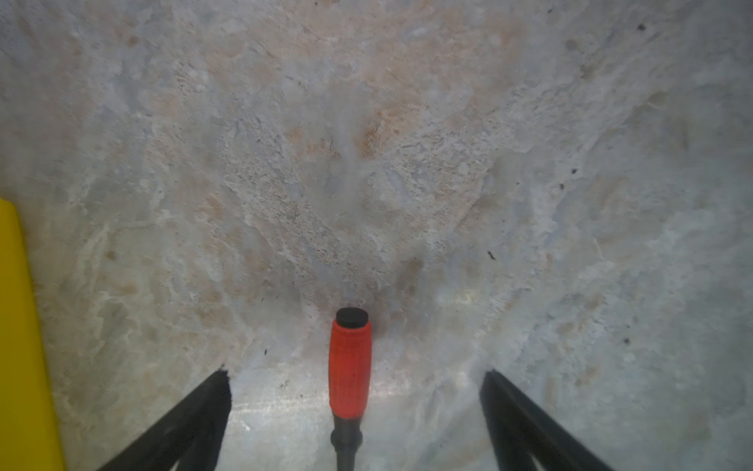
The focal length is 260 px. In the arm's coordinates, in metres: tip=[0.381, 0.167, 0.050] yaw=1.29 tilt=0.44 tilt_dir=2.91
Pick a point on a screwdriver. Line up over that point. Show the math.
Screwdriver: at (349, 367)
Spot straight below the gripper: (357, 360)
Error right in the picture ≈ -0.002 m
Error up in the picture ≈ -0.003 m
Picture right, in the arm's axes = (cos(yaw), sin(yaw)) = (cos(1.29), sin(1.29)) = (0.277, 0.961)
Picture up, in the arm's axes = (-sin(yaw), cos(yaw)) = (-0.961, 0.277)
Move = error right * picture right + error up * picture up = -0.002 * (0.277, 0.961) + (-0.003) * (-0.961, 0.277) = (0.002, -0.003) m
New position = tip + move = (0.381, 0.167) + (0.002, -0.003) = (0.383, 0.164) m
Length of the move = sqrt(0.002^2 + (-0.003)^2) = 0.004 m
Already lined up (within 0.02 m)? 0.004 < 0.02, so yes
